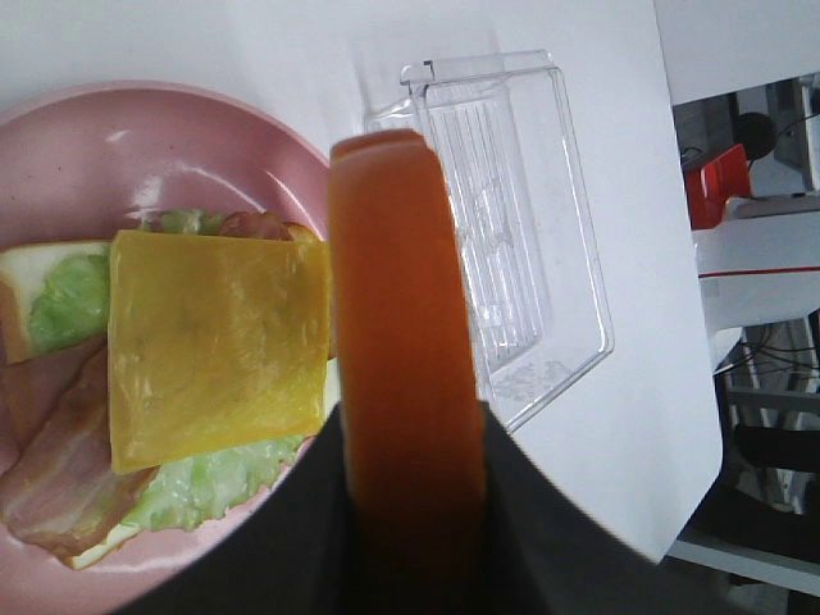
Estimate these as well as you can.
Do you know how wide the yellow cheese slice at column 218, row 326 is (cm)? I'd say 8.5 cm.
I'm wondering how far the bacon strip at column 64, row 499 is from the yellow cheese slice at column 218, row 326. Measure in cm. I'd say 7.3 cm.
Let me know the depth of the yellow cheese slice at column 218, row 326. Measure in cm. Close to 23.7 cm.
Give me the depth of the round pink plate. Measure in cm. The round pink plate sits about 23.9 cm away.
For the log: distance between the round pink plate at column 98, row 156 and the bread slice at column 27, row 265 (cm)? Just about 5.3 cm.
